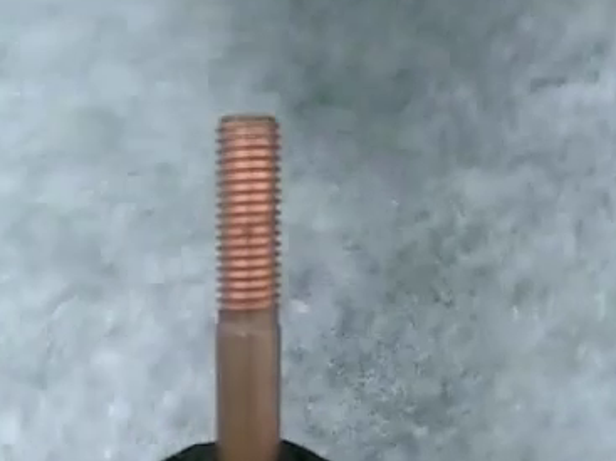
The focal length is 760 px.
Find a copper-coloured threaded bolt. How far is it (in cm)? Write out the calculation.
Pixel: (249, 332)
Edges: (217, 339), (279, 339)
Size in the image = 279 - 217 = 62 px
True size ≈ 1.0 cm
Distance = focal length * true size / size in the image = 760 * 1.0 / 62 = 12.3 cm
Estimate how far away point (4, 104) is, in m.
0.189
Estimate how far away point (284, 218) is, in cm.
19.9
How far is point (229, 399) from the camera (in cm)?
12.3
